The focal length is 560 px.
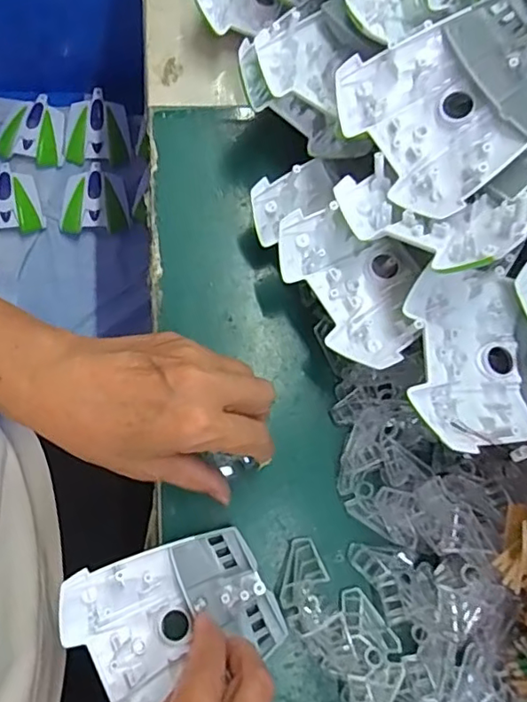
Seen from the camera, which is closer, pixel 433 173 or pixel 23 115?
pixel 433 173

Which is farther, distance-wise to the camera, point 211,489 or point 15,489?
point 15,489

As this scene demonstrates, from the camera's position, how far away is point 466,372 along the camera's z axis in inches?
12.81

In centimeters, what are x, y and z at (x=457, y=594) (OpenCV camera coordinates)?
(9.9, 12.6, 31.8)

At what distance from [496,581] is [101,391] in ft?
0.74

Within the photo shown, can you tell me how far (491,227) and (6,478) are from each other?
14.24 inches

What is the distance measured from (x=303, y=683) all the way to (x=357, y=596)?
0.185 ft

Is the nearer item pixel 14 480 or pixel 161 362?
pixel 161 362

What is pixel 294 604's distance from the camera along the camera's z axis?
1.096 ft

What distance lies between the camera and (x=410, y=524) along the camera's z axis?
0.34 m

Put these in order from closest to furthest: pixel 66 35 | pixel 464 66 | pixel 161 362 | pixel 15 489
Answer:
pixel 161 362, pixel 464 66, pixel 15 489, pixel 66 35

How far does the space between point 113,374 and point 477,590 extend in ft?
0.72

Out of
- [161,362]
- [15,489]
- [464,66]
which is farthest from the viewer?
[15,489]

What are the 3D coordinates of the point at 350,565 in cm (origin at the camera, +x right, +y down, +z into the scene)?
(4.9, 12.6, 35.0)

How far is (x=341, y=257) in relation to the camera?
348 mm

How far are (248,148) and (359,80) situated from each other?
114 millimetres

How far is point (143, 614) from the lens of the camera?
32.0 cm

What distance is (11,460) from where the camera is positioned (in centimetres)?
41.9

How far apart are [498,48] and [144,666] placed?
0.39m

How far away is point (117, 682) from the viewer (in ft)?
1.00

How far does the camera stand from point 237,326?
370 millimetres

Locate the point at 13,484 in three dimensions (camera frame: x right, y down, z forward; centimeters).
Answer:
(-18.8, 10.0, 40.8)

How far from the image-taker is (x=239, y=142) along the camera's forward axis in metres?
0.41
